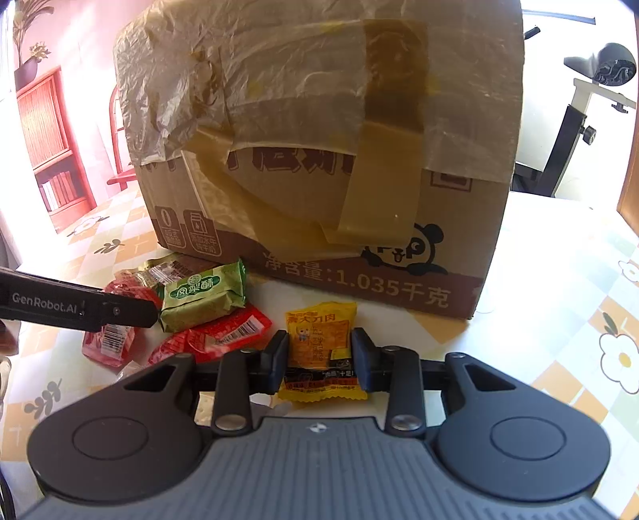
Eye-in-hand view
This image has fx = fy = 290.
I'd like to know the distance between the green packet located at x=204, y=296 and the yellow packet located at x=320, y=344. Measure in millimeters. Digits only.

95

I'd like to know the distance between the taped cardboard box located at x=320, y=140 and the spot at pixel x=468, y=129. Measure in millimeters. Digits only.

74

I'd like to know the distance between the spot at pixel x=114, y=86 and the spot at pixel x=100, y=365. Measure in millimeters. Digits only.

870

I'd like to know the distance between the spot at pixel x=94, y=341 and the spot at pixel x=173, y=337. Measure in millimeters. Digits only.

62

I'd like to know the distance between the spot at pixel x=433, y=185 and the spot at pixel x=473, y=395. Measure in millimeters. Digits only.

104

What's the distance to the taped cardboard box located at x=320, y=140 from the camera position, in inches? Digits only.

5.6

